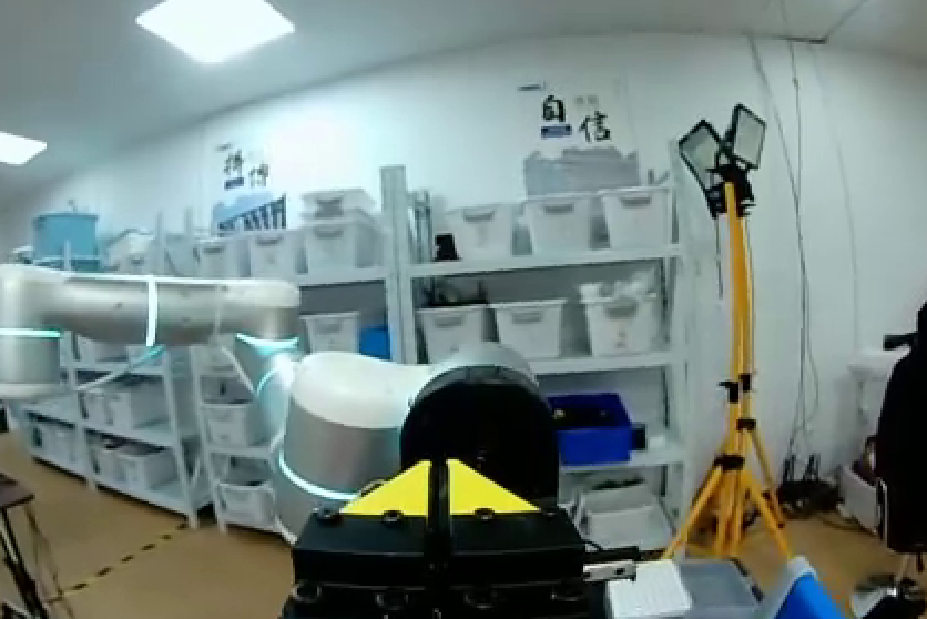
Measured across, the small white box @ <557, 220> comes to 0.25 metres.
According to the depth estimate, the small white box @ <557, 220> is 1.81 metres from the camera.
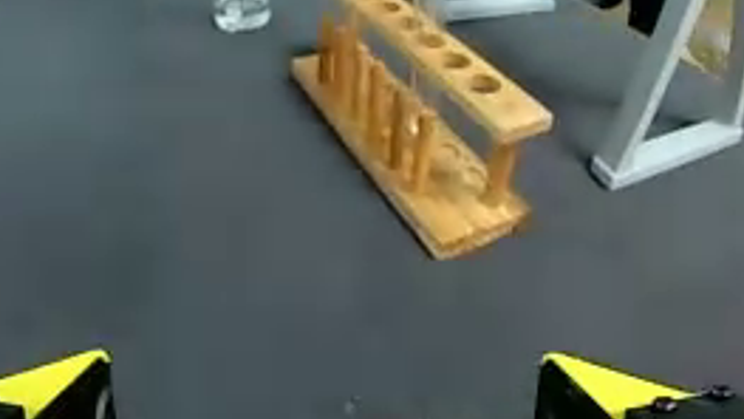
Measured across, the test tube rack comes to 0.10 metres.
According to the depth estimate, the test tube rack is 0.37 metres from the camera.
